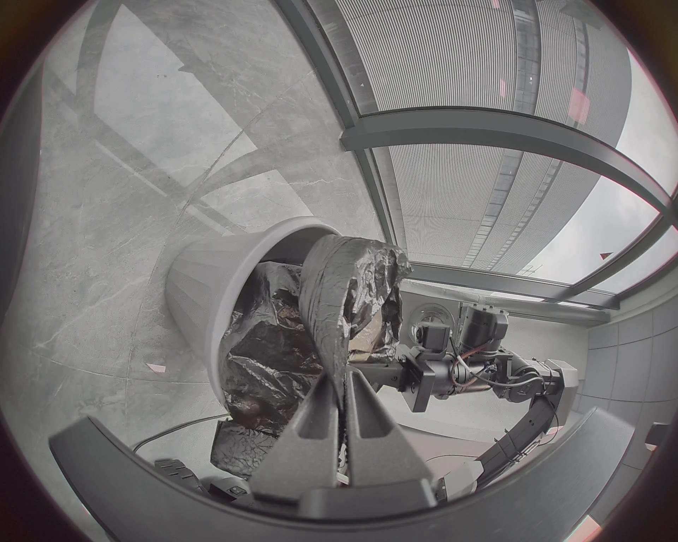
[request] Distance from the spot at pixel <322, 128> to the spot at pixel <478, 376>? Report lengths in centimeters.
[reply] Approx. 73.1 centimeters
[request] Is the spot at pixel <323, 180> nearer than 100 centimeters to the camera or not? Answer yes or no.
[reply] Yes
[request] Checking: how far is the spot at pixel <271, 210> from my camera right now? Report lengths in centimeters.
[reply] Approx. 40.5 centimeters
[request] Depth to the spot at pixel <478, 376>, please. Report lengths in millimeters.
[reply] Approx. 173 millimeters
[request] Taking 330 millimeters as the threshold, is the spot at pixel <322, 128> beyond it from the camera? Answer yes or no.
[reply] Yes
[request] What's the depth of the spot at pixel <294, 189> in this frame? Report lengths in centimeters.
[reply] Approx. 46.2 centimeters
